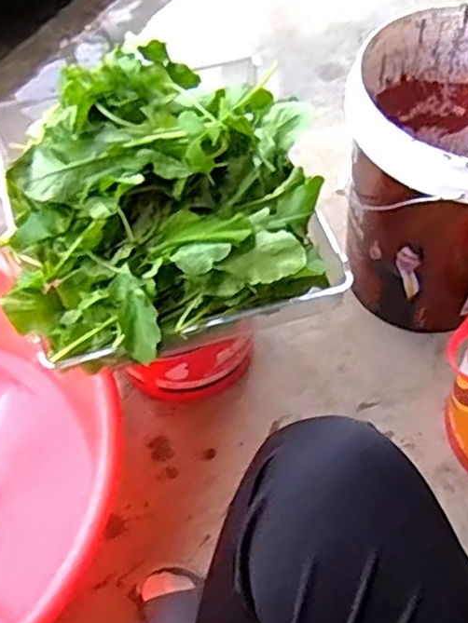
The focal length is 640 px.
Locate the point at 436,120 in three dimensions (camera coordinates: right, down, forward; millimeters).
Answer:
(343, -317, 1095)

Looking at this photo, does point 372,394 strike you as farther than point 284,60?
No

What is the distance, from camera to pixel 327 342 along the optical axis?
42.52 inches

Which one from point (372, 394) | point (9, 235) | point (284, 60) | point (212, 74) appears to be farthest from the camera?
point (284, 60)

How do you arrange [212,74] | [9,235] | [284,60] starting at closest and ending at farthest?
[9,235], [212,74], [284,60]

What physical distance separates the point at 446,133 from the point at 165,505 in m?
0.770

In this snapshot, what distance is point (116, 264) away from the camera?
27.32 inches

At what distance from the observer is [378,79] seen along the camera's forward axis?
3.242 ft

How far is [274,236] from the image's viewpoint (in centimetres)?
70.6

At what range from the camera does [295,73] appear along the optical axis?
1494 millimetres

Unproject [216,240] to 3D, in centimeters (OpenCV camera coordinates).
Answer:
(-1.6, -7.1, 68.2)

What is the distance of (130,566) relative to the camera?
34.82 inches

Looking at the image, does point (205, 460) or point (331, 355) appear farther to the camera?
point (331, 355)

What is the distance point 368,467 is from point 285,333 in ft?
1.949

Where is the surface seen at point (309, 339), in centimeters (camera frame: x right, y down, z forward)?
(12.8, 4.9, 108.0)

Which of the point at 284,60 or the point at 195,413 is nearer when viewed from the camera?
the point at 195,413

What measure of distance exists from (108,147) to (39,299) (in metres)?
0.177

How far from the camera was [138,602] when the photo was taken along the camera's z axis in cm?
83.1

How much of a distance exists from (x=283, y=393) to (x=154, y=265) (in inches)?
16.78

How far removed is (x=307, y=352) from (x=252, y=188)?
38.8 centimetres

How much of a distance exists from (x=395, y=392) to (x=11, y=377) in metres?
0.622

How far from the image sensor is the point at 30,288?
0.711 meters

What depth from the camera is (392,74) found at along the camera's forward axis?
99.8 cm
